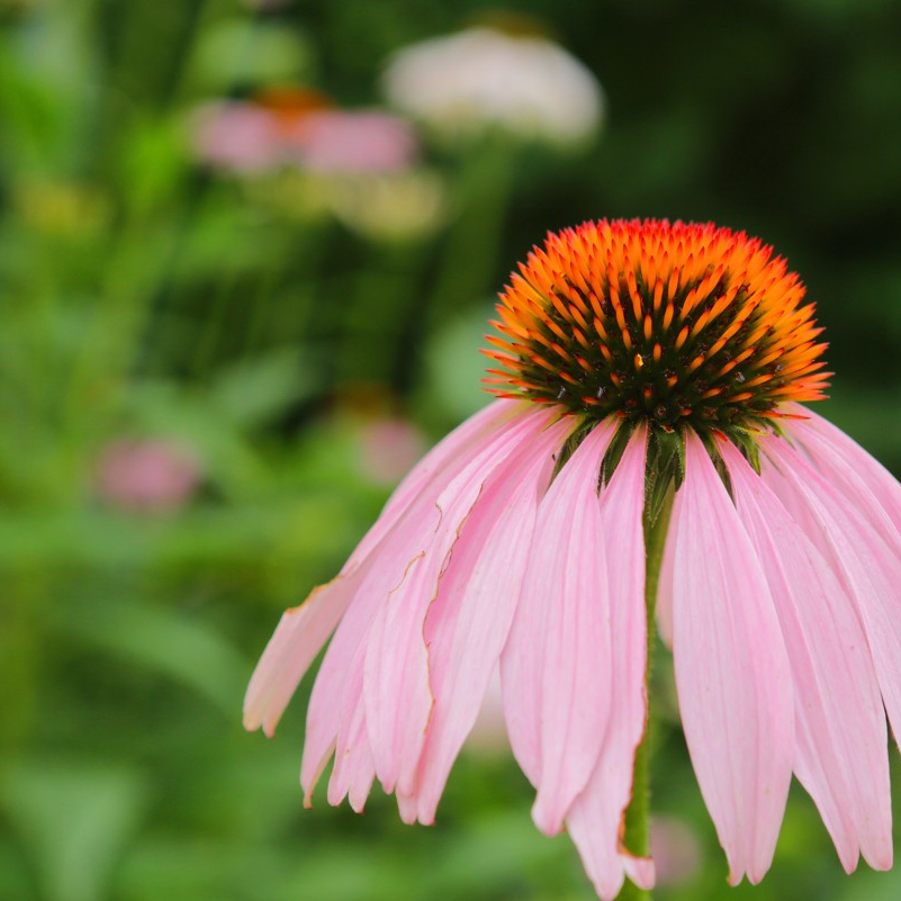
Can you tell whether the drooping petal seen at (731, 672) is broader than 2 cm? Answer: no
The blurred white flower seen at (496, 88), length end to end? Report lengths in cm. Answer: 7.0
The green sepal seen at (661, 470) and the blurred white flower seen at (496, 88): which of them is farther from the lens? Answer: blurred white flower
Please tell me the depth of the spiky floret seen at (658, 327) as seen from the camera. Report lengths in cm. Answer: 20.3
